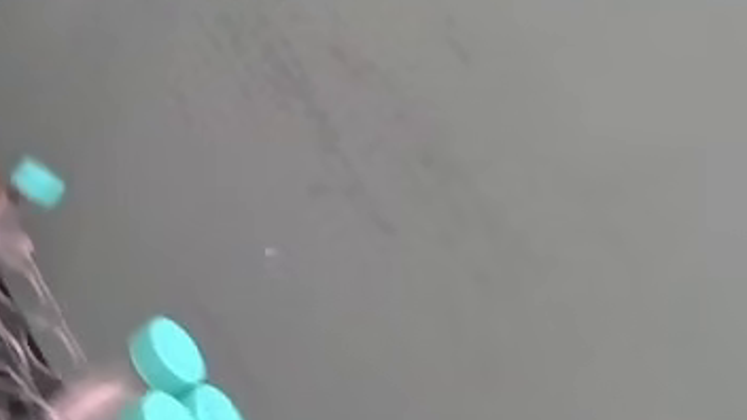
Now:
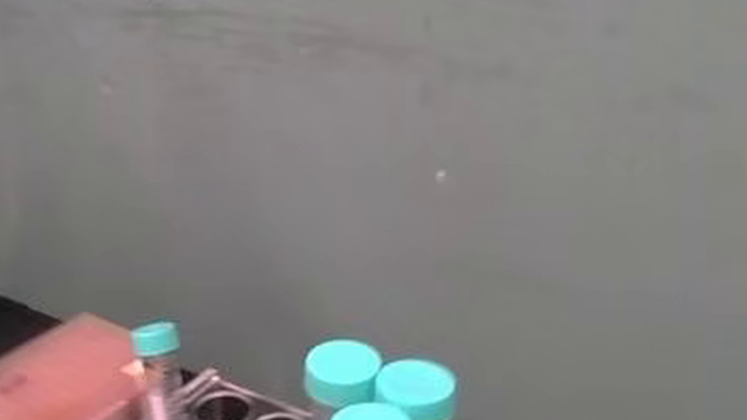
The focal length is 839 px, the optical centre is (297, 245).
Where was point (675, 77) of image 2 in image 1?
[599, 236]
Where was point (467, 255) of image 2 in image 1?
[352, 321]
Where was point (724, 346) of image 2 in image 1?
out of view
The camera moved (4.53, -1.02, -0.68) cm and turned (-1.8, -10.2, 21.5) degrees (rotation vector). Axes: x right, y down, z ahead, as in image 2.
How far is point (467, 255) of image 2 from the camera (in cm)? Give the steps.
Same point in image 1: (352, 321)
Lens distortion: small
With the camera's turn undone = (352, 321) rotated by (1.8, 10.2, -21.5) degrees = (522, 243)
Parallax in x = 522 - 467 = 55 px
Pixels from centre = 522 - 297 = 225 px
Depth = (focal length · move right - pixels from centre · move ahead) / parallax = (839 · 4.53 - 225 · (-0.68)) / 55 = (3800.67 - (-153)) / 55 = 3953.67 / 55 = 71.9 cm
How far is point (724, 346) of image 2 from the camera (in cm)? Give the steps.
Same point in image 1: out of view, so can't triangulate
Depth by eye ≈ 63.2 cm
